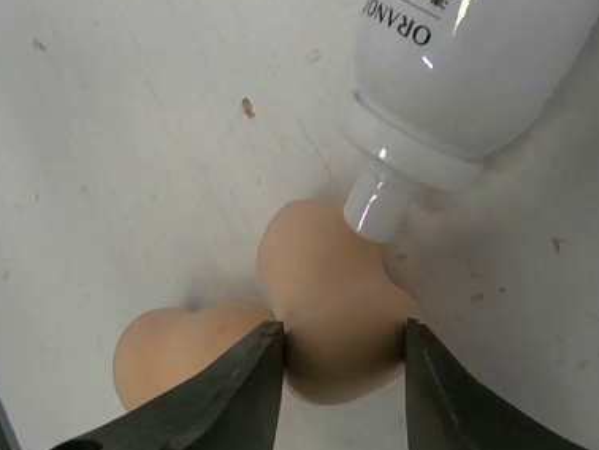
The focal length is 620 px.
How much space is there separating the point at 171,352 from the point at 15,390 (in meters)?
0.161

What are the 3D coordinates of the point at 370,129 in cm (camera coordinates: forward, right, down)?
(13.1, 1.5, -2.0)

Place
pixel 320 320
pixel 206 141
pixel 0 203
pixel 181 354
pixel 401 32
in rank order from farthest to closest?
pixel 0 203 > pixel 206 141 > pixel 181 354 > pixel 320 320 > pixel 401 32

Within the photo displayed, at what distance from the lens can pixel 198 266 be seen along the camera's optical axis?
0.726 feet

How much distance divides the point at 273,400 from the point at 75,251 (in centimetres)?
16.0

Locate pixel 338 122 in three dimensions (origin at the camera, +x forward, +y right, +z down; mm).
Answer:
(182, 12, -29)

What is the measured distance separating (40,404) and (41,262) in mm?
67

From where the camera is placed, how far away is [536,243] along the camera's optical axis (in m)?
0.146

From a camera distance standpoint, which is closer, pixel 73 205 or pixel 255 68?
pixel 255 68

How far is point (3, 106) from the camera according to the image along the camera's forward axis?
0.965ft

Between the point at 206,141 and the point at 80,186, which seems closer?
the point at 206,141

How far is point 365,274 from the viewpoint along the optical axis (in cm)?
14.7

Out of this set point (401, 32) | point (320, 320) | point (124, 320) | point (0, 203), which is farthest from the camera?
point (0, 203)

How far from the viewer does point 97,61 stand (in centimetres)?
25.0

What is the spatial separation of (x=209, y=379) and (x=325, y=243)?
0.179ft

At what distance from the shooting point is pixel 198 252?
221mm

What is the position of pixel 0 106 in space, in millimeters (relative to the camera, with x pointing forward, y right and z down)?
(296, -132, -52)

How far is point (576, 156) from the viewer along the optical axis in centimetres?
14.0

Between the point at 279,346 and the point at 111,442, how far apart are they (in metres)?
0.065

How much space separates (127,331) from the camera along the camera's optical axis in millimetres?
196

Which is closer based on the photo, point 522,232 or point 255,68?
point 522,232

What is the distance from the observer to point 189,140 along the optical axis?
22.1 centimetres
